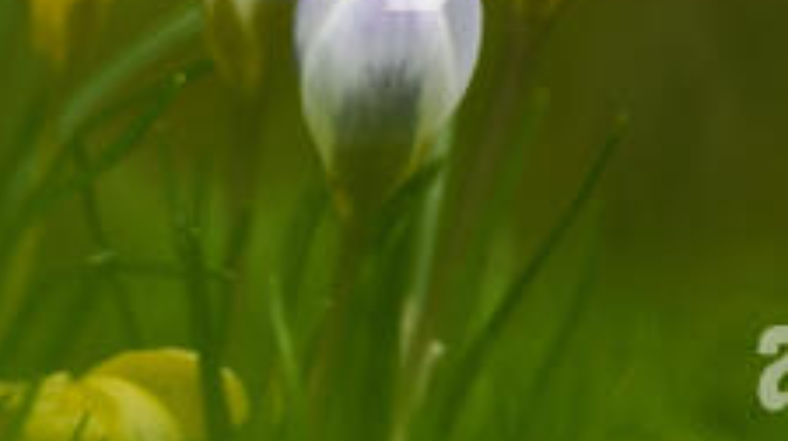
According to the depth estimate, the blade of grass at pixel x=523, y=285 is 48.5 centimetres from the camera.
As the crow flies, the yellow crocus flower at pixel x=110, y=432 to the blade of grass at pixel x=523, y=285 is 5.3 centimetres.
